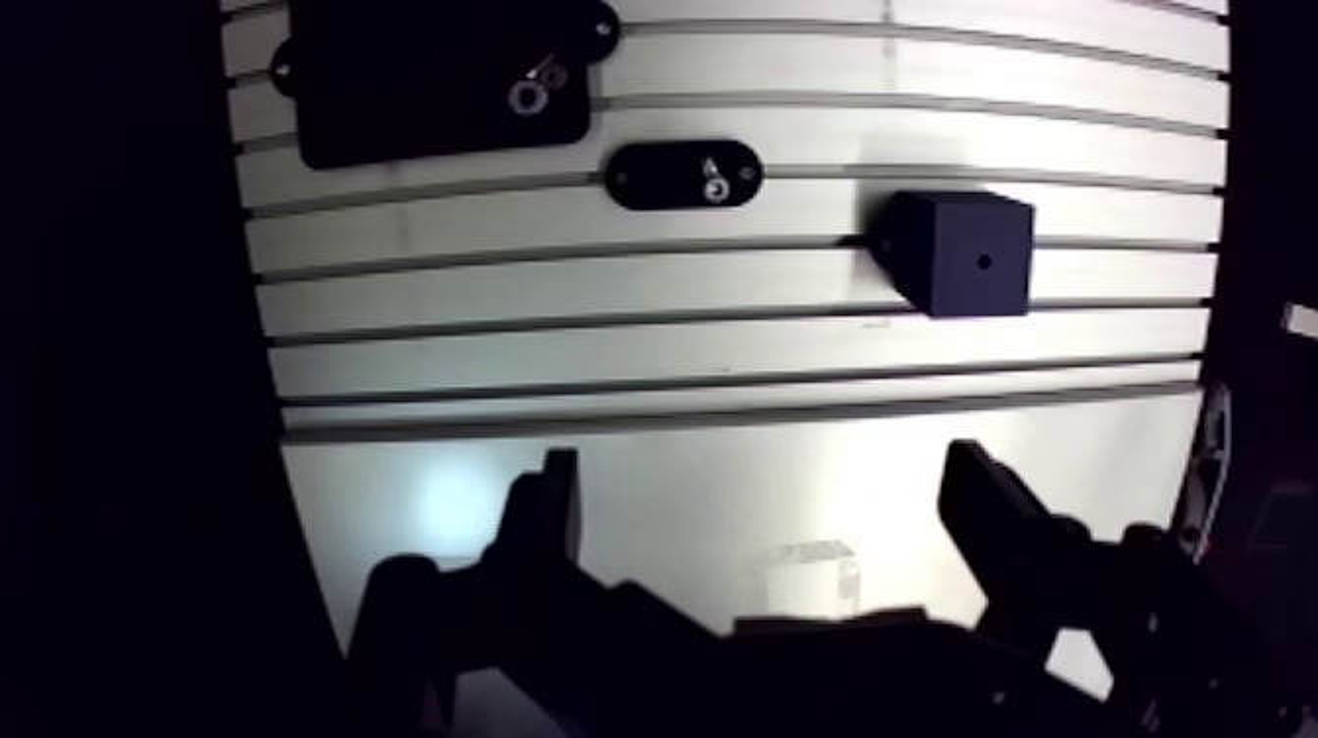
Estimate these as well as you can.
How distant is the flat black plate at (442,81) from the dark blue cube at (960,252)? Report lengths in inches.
roughly 13.9 inches
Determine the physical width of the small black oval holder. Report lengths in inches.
roughly 1.8 inches
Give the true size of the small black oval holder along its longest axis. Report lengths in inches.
roughly 4.2 inches
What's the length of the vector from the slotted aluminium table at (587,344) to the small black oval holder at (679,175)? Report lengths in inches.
roughly 5.4 inches
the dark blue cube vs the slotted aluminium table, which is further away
the slotted aluminium table
